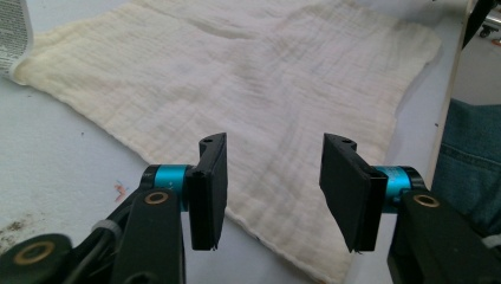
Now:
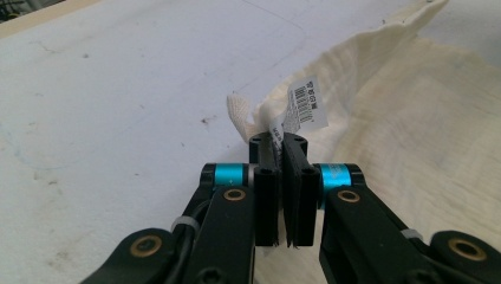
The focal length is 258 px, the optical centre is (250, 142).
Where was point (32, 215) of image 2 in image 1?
out of view
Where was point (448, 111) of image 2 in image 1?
[325, 36]
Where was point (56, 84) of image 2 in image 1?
out of view
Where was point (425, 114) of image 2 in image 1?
[306, 38]
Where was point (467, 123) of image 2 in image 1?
[339, 43]
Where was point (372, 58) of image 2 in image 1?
out of view
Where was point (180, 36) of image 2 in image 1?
out of view
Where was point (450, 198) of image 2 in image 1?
[319, 91]
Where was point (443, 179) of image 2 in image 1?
[315, 79]
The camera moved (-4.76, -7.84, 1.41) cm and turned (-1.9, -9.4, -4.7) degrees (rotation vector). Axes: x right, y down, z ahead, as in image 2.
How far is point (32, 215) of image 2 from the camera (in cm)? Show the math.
Match in image 1: out of view, so can't triangulate
Estimated depth ~ 16.4 cm
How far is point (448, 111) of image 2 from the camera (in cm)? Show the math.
Match in image 1: (325, 36)
Lens distortion: small
With the camera's turn undone = (325, 36) rotated by (1.9, 9.4, 4.7) degrees = (385, 27)
Disparity in y = 27 - 111 = -84 px
Pixels from centre = 27 - 142 = -115 px
Depth = (focal length * move down - pixels from centre * move ahead) / disparity = (258 * (-7.84) - (-115) * 1.41) / (-84) = (-2022.72 - (-162.15)) / (-84) = -1860.57 / (-84) = 22.1 cm
